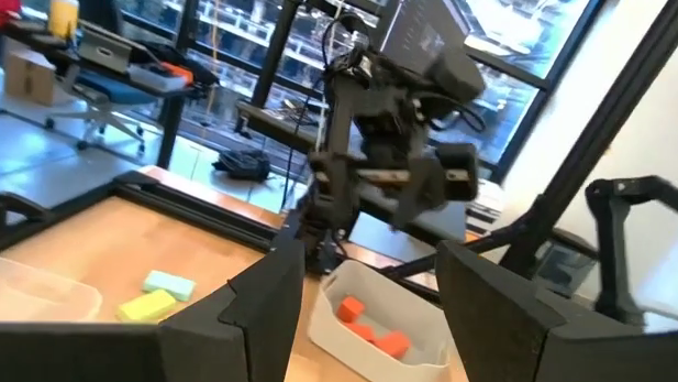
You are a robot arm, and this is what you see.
Is the distance from the camera to point (21, 230) greater than the distance to point (130, 338)? (yes/no)
Yes.
What distance is point (449, 342) from the camera at, in mm? Leave out the unit.
520
Measure point (48, 85) to point (21, 230), straight line. [mm] Leave out the unit.
3171
